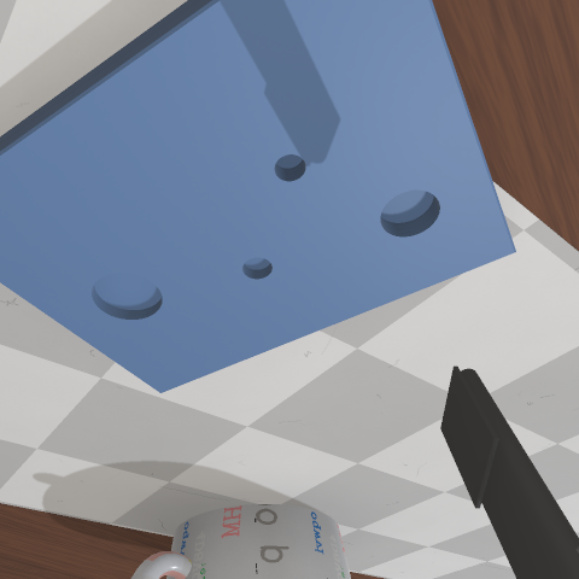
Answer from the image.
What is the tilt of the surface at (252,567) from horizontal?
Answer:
~86°.
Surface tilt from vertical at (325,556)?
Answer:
~5°.
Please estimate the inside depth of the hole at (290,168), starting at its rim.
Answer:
~0.5 cm.
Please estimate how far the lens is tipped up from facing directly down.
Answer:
~47°.
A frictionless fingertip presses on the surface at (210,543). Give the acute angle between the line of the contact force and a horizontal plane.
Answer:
~5°.
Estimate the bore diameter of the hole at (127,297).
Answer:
~1.7 cm.
